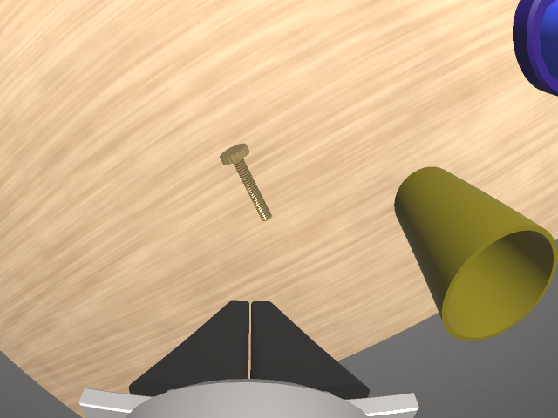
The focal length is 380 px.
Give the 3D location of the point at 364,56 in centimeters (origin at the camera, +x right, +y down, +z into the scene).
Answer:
(5.6, -9.9, 22.6)

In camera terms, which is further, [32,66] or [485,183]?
[485,183]

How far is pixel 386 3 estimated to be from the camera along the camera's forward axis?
0.21 meters

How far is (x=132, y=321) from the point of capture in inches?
12.23

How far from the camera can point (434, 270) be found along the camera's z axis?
191mm

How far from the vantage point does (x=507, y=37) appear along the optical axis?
222mm

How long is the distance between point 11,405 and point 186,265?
2001 mm

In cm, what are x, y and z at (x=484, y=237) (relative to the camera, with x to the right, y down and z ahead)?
(10.1, 1.4, 16.5)

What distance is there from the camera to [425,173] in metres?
0.25

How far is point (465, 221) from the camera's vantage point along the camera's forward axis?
0.604 ft

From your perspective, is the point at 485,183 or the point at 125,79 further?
the point at 485,183

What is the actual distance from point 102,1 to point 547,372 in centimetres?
240.5

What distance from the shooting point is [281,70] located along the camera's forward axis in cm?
22.7

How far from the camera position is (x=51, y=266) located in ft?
0.91

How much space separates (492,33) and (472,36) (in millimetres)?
19

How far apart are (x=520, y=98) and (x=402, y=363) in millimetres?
1365

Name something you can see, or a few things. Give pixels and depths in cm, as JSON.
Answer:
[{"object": "bolt", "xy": [236, 158], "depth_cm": 23.1}, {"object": "cup", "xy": [457, 236], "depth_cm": 18.1}]
